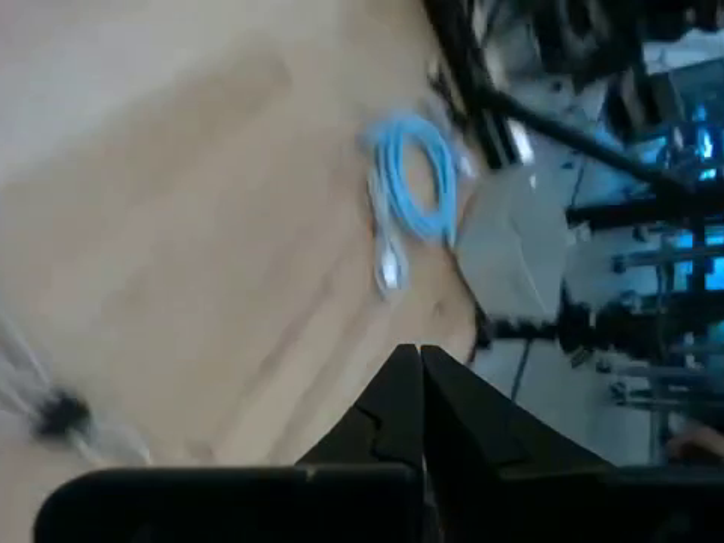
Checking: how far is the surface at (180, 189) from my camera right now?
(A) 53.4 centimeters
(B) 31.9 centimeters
B
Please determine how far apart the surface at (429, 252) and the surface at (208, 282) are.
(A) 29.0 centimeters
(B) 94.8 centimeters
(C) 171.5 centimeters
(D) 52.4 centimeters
A
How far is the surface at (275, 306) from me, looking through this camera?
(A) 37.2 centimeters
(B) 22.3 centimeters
A
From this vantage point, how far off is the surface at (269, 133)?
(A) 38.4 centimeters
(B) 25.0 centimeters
A
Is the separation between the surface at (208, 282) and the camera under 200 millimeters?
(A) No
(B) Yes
A
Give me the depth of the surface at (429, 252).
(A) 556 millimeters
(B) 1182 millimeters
A
